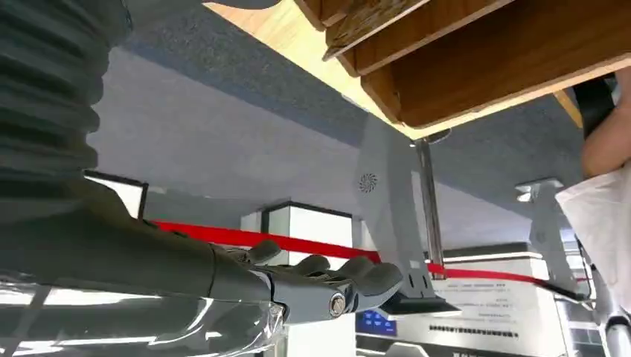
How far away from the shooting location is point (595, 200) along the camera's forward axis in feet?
2.30

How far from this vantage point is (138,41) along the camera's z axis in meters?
1.30

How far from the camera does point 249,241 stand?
974 millimetres
